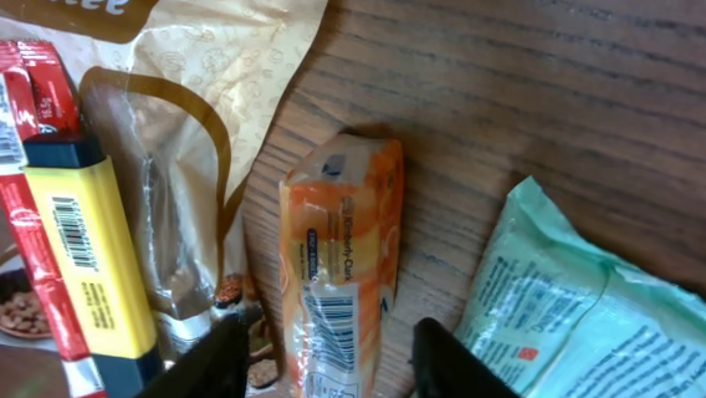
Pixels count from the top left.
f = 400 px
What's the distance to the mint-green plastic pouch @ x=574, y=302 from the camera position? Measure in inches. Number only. 4.5
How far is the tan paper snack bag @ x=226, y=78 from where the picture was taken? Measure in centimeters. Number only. 12.3
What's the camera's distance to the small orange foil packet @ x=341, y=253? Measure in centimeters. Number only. 10.2
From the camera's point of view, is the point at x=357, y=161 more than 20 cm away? no
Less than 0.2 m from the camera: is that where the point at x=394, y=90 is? yes
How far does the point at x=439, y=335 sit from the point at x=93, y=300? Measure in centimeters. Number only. 12.1
